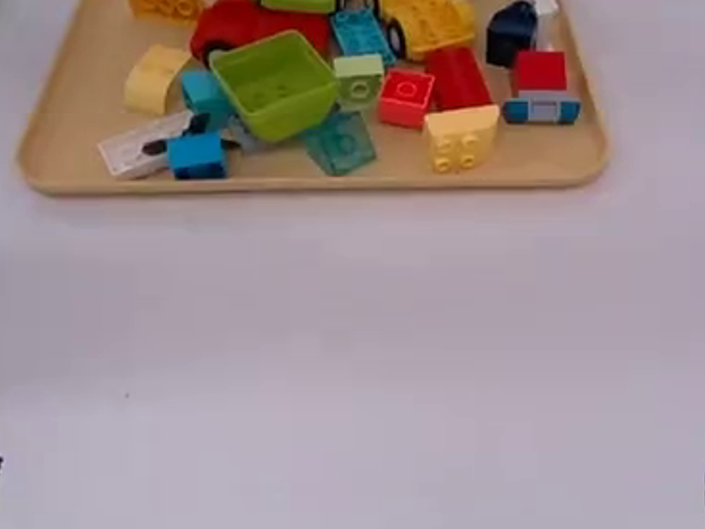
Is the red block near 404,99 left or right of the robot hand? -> Right
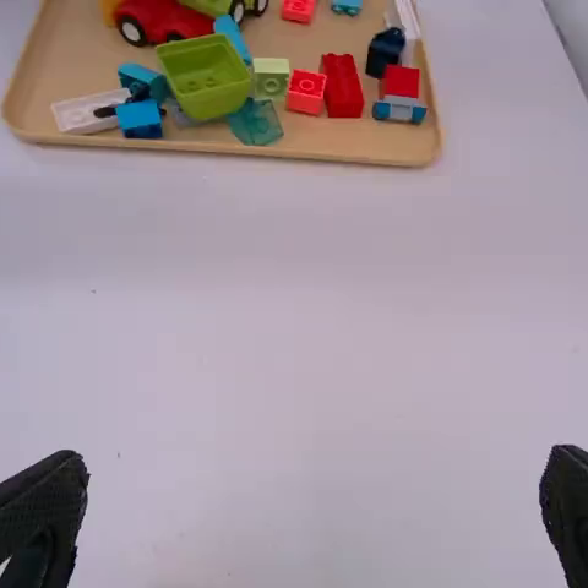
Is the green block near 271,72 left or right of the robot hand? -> Left
